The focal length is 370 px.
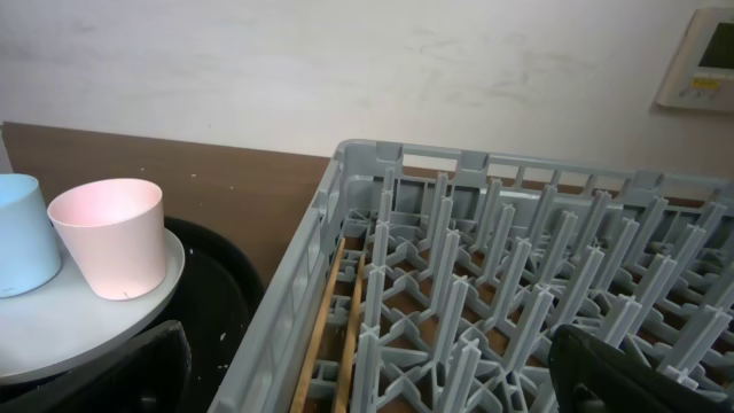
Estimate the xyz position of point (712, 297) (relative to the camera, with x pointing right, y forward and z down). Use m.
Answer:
(0.323, 0.341, 0.085)

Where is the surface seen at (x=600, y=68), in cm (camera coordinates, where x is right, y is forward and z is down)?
(33.1, 51.7, -19.2)

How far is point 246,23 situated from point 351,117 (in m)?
0.207

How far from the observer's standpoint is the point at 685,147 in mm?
554

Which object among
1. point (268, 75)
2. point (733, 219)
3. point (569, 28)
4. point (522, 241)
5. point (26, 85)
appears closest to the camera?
point (522, 241)

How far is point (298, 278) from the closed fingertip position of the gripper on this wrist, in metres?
0.157

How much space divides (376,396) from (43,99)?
767 mm

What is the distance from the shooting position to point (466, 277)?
0.363 metres

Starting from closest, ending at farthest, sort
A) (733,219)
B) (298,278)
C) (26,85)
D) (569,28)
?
(298,278) → (733,219) → (569,28) → (26,85)

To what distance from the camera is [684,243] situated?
0.321 m

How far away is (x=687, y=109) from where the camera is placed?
52.7 cm

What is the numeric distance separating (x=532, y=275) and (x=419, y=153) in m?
0.175

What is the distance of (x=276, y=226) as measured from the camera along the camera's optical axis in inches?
17.51

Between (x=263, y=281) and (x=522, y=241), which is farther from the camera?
(x=263, y=281)

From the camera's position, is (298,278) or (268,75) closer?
(298,278)

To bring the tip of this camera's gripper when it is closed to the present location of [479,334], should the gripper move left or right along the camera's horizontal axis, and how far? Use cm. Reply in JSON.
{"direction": "right", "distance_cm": 9.2}

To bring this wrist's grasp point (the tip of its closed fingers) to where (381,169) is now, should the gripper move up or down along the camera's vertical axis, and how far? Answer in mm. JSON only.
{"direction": "up", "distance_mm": 77}

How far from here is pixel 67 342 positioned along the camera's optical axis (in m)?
0.279

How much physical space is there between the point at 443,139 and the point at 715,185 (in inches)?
13.03

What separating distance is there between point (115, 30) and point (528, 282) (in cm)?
68.7

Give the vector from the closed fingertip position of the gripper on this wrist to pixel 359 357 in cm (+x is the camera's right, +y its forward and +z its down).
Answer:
(-0.2, 13.6, 6.0)

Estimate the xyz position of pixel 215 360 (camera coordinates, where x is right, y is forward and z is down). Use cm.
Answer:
(-11.1, 27.6, 11.6)

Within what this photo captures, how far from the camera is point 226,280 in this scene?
34.9 centimetres

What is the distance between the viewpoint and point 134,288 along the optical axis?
1.013ft

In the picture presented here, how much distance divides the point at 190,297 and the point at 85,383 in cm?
29.2

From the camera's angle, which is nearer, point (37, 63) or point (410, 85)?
point (410, 85)

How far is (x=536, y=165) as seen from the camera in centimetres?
41.3
